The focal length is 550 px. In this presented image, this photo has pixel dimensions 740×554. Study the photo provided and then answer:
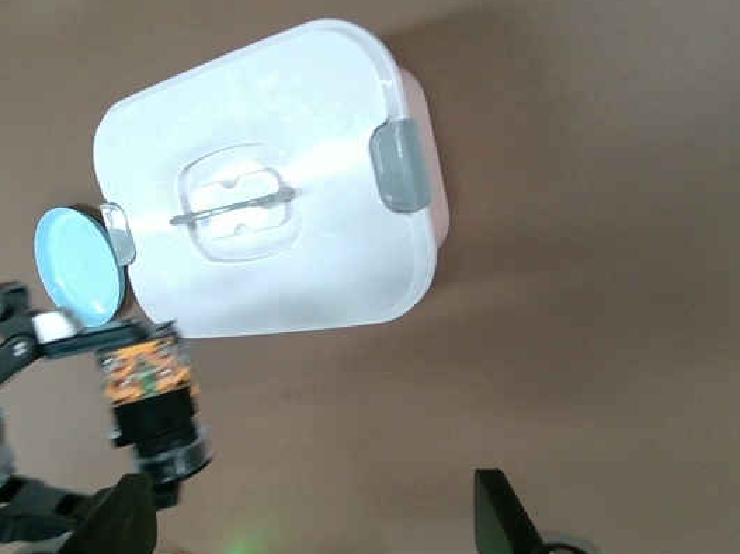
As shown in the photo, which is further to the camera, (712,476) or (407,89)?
(712,476)

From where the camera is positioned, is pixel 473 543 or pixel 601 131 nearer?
pixel 601 131

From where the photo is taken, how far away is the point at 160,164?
48.5 cm

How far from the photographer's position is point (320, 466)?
72.6cm

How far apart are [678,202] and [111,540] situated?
1.617 ft

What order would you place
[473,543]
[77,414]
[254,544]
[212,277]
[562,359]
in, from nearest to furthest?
[212,277] → [562,359] → [473,543] → [254,544] → [77,414]

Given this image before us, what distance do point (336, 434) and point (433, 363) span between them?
0.585 ft

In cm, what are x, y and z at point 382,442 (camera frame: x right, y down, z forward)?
(1.5, 20.6, 67.2)

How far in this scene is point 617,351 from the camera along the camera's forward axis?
525 mm

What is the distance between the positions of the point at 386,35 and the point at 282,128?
7.05 inches

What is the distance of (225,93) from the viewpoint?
43.8cm

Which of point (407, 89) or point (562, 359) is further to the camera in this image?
point (562, 359)

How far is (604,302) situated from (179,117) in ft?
1.384

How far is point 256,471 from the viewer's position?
0.783 meters

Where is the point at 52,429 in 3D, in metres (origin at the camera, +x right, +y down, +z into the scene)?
(-0.592, 0.286, 0.982)

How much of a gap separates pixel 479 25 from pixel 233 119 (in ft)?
0.787

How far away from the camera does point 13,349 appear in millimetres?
250

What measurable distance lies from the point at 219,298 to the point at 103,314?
1.295 feet

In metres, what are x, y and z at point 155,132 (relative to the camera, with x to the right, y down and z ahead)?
(-0.192, -0.129, 0.477)

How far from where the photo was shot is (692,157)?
0.458 m

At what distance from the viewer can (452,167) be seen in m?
0.543

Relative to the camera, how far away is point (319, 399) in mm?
694

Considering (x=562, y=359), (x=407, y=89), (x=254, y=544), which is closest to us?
(x=407, y=89)
